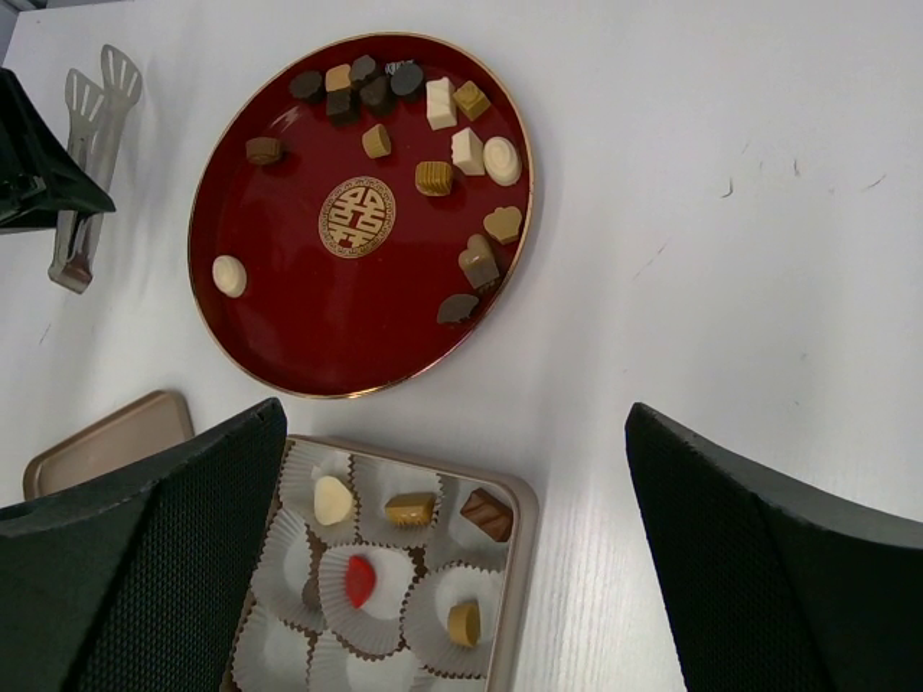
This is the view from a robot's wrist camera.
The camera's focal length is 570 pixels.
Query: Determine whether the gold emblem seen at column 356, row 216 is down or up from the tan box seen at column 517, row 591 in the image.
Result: up
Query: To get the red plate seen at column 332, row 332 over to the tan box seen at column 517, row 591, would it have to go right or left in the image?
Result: right
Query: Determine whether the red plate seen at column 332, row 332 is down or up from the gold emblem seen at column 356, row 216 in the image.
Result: down
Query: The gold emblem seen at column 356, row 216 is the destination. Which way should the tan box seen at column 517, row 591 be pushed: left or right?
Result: left
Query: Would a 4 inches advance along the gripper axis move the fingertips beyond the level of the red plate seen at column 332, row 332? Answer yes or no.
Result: no
